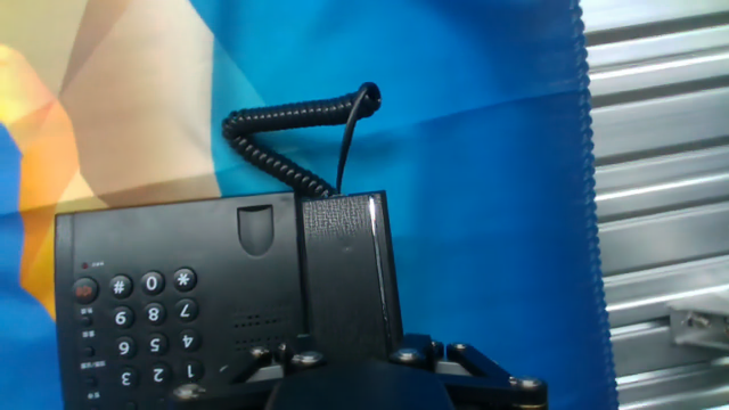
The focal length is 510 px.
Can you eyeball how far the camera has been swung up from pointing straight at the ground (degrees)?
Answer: 10°
